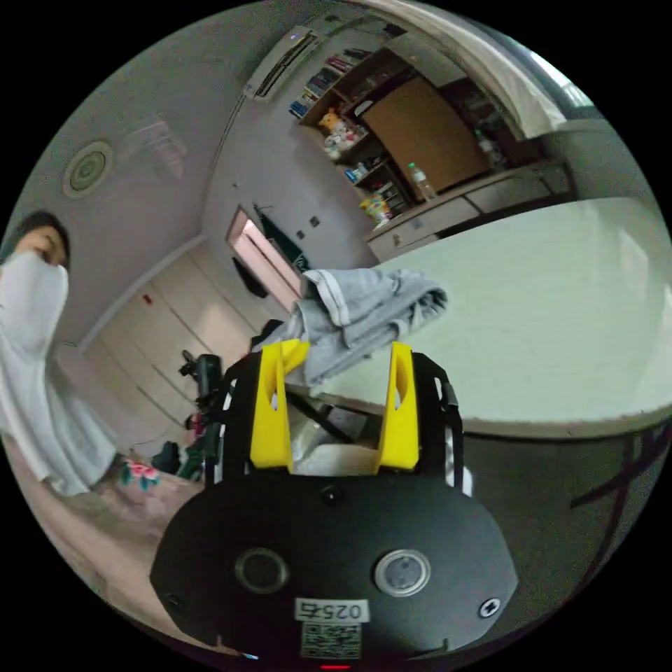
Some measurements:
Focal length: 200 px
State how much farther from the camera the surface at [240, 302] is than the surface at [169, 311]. ~2.5 feet.
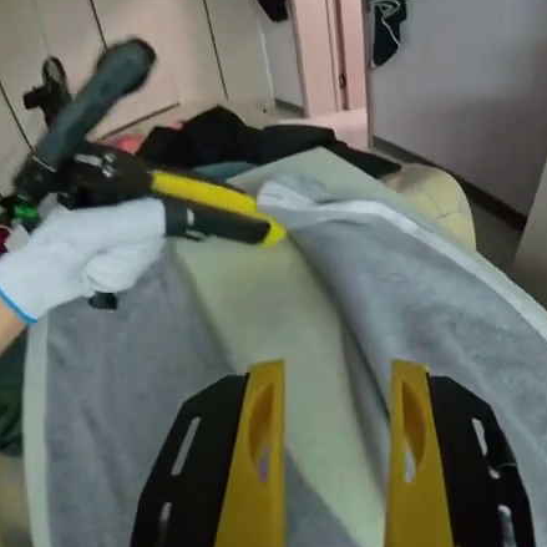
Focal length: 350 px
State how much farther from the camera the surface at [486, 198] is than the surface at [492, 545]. ~4.9 feet.
